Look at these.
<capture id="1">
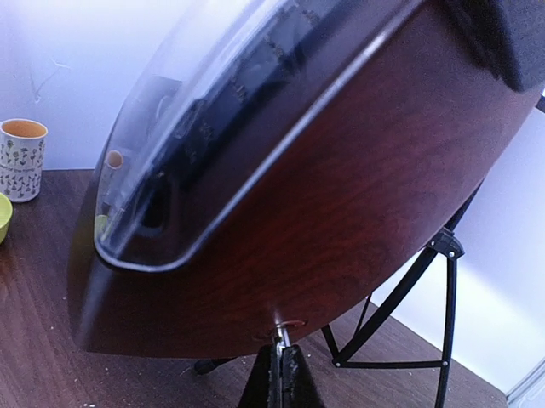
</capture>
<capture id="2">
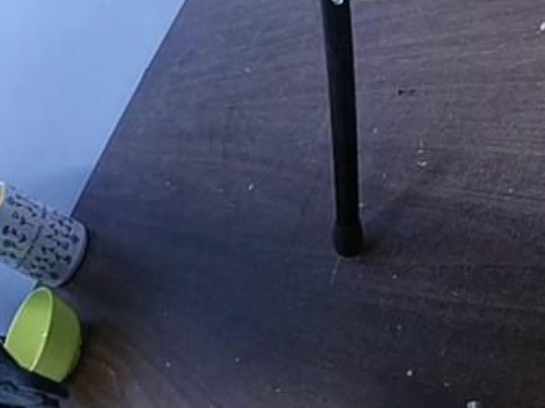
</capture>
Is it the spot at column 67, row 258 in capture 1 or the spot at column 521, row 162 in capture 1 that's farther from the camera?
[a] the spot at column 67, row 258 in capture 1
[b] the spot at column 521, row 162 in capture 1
b

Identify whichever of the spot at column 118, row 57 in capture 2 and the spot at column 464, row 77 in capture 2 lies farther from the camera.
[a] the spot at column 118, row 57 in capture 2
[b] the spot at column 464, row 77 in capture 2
a

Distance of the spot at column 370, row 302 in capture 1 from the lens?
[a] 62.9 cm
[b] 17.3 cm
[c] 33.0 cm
a

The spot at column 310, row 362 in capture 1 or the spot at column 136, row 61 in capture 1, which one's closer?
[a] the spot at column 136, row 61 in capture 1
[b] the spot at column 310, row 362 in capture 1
b

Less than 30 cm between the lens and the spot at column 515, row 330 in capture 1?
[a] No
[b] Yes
a

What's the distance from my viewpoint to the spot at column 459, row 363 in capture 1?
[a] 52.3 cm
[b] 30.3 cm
a

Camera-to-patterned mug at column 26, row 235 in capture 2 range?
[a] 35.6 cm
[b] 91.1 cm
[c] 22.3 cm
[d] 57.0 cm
d

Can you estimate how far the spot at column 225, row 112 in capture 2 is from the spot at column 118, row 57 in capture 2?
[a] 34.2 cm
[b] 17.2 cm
a

